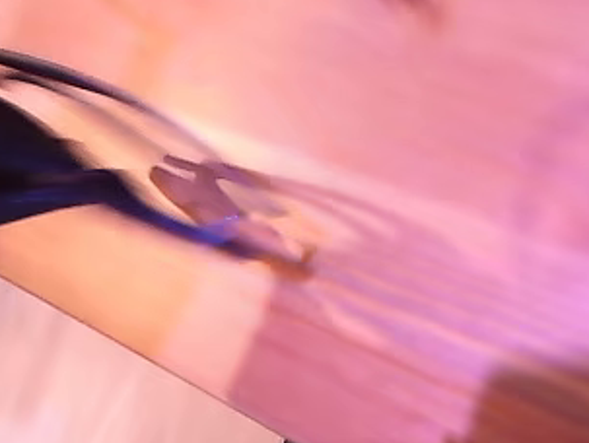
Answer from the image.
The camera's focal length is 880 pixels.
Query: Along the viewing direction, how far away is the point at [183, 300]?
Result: ~30.6 cm
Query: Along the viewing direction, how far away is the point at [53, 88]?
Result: ~36.6 cm
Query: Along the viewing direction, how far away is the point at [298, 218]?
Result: ~28.9 cm
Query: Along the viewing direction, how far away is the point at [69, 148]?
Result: ~26.1 cm
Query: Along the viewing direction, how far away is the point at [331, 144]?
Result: ~29.0 cm
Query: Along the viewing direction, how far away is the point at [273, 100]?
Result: ~30.6 cm
